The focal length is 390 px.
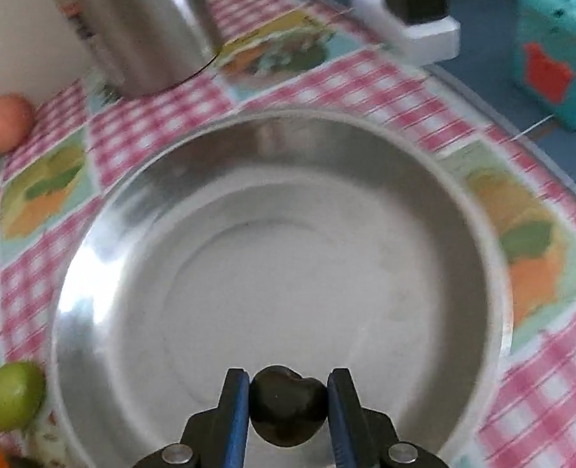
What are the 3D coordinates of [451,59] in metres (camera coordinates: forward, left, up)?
(0.276, -0.131, 0.145)

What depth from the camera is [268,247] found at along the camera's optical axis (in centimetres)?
22.0

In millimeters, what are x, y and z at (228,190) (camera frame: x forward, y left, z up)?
(244, 37, 28)

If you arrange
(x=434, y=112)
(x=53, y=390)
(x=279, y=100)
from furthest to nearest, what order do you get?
1. (x=279, y=100)
2. (x=434, y=112)
3. (x=53, y=390)

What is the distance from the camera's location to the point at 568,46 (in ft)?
0.579

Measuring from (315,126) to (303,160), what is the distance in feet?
0.074

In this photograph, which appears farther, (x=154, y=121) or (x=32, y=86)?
(x=32, y=86)

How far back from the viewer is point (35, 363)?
0.708 ft

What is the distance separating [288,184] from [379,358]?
0.382ft

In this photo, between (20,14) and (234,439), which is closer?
(234,439)

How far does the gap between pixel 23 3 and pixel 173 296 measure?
1.352 feet

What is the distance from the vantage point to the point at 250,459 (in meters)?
0.160

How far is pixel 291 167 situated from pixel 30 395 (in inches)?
8.48

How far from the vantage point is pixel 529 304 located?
0.549 feet

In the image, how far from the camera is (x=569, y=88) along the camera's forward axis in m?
0.198

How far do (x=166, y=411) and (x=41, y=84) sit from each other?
440mm

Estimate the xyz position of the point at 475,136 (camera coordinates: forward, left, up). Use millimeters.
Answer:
(229, -121, 66)

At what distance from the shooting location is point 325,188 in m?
0.228

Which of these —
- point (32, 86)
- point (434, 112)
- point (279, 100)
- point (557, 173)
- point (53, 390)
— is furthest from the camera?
point (32, 86)

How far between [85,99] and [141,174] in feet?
0.761

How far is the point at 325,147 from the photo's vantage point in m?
0.225

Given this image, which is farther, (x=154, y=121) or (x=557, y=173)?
(x=154, y=121)

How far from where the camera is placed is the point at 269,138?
0.235 m
